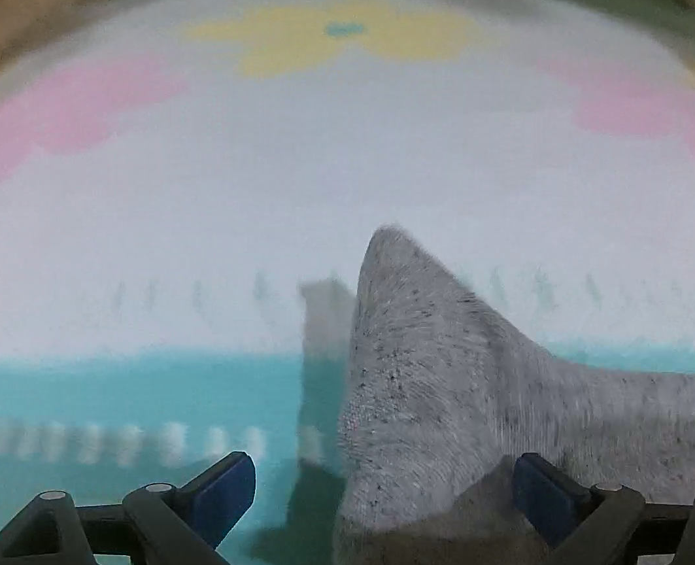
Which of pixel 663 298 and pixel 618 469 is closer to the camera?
pixel 618 469

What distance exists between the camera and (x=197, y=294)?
226 mm

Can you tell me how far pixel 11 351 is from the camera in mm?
214

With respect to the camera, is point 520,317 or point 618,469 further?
point 520,317

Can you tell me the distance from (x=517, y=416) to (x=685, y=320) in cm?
12.9

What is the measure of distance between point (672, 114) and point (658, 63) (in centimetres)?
19.4

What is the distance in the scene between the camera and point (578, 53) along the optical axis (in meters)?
0.480

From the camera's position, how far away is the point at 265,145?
313 millimetres

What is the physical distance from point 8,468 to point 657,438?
0.903ft

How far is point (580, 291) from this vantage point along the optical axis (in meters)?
0.216

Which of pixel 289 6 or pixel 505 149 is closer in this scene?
pixel 505 149

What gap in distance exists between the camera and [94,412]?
0.188m

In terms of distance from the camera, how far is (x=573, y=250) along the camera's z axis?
0.777 feet

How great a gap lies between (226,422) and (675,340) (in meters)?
0.209

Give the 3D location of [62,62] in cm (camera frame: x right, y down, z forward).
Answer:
(-37.2, -30.0, 51.0)

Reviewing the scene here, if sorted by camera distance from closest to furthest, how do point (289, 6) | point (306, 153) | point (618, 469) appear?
1. point (618, 469)
2. point (306, 153)
3. point (289, 6)

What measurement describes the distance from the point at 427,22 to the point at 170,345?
48.4 cm

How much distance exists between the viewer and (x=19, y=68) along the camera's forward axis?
1.753ft

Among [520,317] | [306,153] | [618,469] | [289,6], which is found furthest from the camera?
[289,6]

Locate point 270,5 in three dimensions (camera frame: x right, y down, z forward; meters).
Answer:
(-0.108, -0.375, 0.573)

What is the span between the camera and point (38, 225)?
0.281 meters

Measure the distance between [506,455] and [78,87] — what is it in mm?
527

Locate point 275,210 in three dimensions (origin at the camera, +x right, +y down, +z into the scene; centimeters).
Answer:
(-3.9, -4.0, 26.4)
